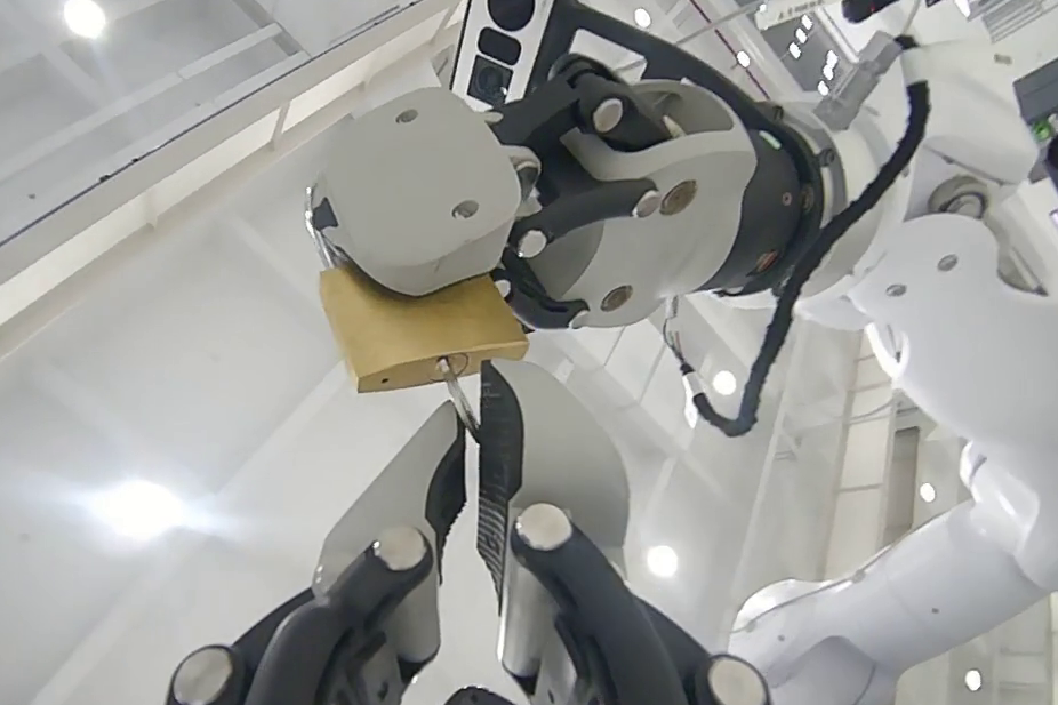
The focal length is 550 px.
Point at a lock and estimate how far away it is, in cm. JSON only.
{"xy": [423, 329], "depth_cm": 12.3}
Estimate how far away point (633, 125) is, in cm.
13.4
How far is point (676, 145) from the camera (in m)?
0.137
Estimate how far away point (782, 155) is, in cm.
16.7
